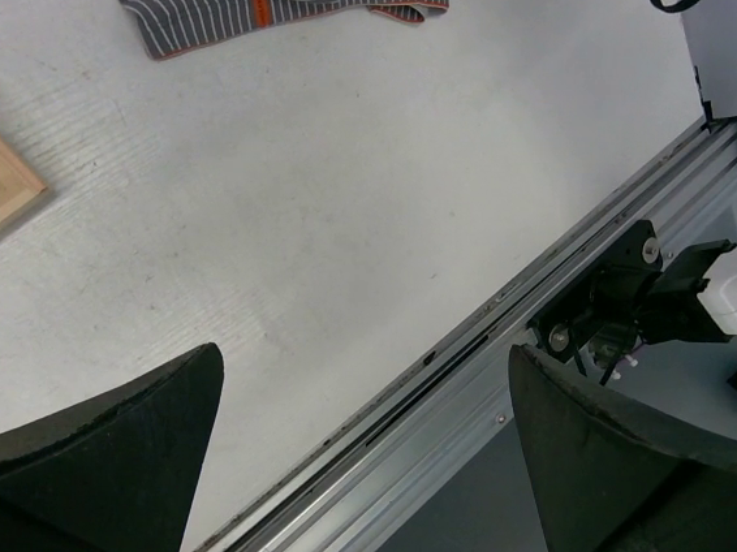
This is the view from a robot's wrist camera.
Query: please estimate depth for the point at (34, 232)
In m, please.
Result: 0.32m from the camera.
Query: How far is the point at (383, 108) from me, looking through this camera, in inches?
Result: It's about 16in away.
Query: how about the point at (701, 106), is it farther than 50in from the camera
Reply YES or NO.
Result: NO
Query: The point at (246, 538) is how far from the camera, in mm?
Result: Close to 413mm.
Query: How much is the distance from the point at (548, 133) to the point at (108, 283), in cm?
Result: approx 41cm
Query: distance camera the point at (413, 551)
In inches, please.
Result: I'd say 19in.
